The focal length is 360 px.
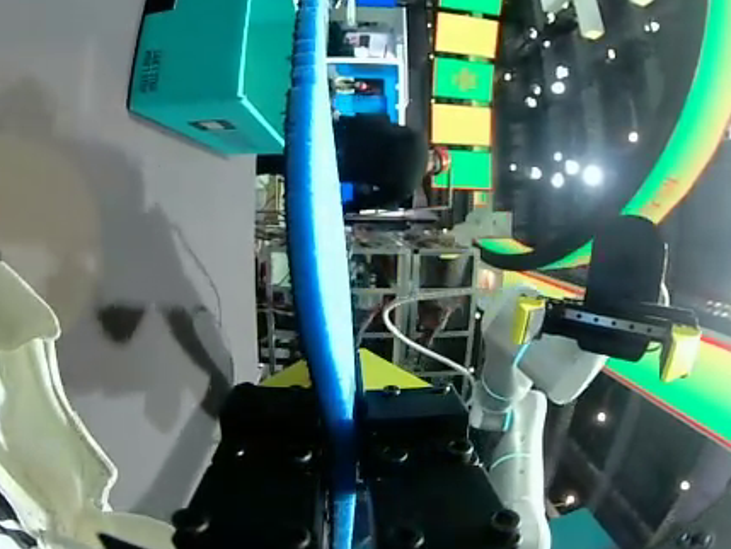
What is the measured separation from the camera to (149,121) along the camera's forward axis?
363 mm

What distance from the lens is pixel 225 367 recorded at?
2.334 feet

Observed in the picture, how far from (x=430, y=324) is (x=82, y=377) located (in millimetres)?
2320

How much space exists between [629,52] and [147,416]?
603.0cm

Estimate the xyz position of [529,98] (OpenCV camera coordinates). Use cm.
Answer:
(315.3, -322.8, 573.3)

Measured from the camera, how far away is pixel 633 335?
20.9 cm

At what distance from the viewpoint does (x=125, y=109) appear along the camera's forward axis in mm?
305

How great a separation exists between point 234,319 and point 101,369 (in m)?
0.494

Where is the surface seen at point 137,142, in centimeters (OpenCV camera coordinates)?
(-27.3, -14.7, 34.5)

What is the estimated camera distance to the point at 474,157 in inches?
267.41

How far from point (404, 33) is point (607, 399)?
739.2 cm

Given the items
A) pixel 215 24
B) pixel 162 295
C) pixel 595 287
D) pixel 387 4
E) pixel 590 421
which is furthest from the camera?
pixel 387 4

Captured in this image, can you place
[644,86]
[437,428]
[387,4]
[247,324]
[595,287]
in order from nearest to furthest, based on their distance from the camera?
[437,428] → [595,287] → [247,324] → [644,86] → [387,4]

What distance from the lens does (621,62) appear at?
360.1 centimetres

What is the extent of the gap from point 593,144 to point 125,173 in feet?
19.575

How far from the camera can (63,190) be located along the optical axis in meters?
0.230

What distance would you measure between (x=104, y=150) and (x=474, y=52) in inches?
300.97

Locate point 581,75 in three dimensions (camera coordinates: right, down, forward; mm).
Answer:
(3593, -3068, 4434)

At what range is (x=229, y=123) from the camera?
409 mm

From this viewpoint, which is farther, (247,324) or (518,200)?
(518,200)

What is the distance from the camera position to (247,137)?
0.502 metres

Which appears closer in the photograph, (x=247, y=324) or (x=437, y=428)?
(x=437, y=428)

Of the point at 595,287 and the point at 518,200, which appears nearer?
the point at 595,287
